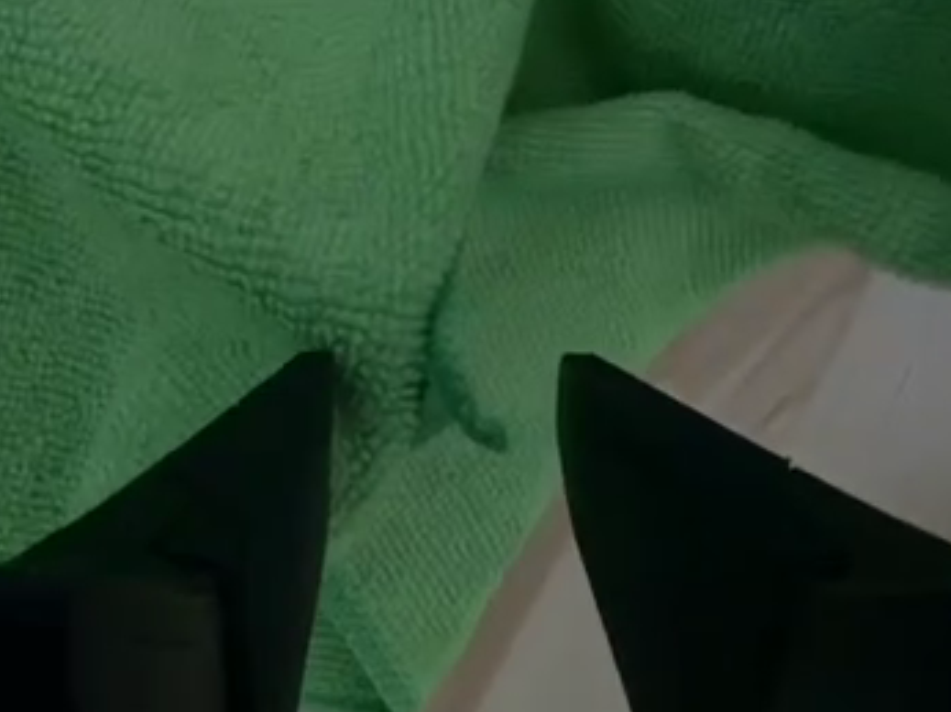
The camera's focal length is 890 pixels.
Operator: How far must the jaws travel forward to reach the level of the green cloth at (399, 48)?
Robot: 2.8 centimeters
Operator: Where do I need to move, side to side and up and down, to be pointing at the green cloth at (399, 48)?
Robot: 0.7 centimeters to the left / 4.0 centimeters up
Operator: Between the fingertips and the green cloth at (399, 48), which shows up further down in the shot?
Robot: the fingertips
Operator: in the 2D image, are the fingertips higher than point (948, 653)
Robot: yes
